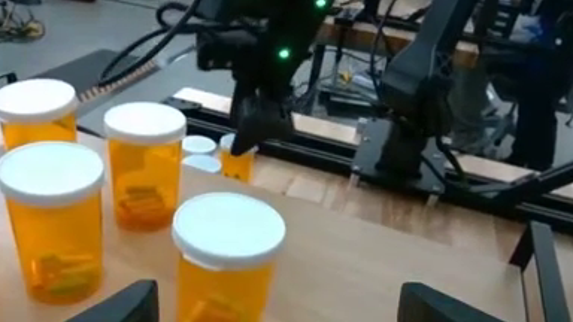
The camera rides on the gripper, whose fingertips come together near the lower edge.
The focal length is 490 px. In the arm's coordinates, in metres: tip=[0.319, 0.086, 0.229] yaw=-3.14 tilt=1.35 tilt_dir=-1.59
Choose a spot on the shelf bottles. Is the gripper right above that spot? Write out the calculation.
Shelf bottles: at (229, 272)
Going straight down, the gripper lands: below the image
Error right in the image ≈ -0.012 m
Error up in the image ≈ 0.060 m
Image right, in the arm's axes = (cos(yaw), sin(yaw)) = (cos(-3.14), sin(-3.14)) = (-1.000, -0.002)
Image up, in the arm's axes = (-sin(yaw), cos(yaw)) = (0.002, -1.000)
Move = error right × image right + error up × image up = -0.012 × (-1.000, -0.002) + 0.060 × (0.002, -1.000) = (0.012, -0.060) m
New position = tip + move = (0.319, 0.086) + (0.012, -0.060) = (0.331, 0.026) m
Distance to move = √(0.012² + (-0.060)²) = 0.061 m
Lined up (within 0.02 m)? 0.061 ≥ 0.02, so no
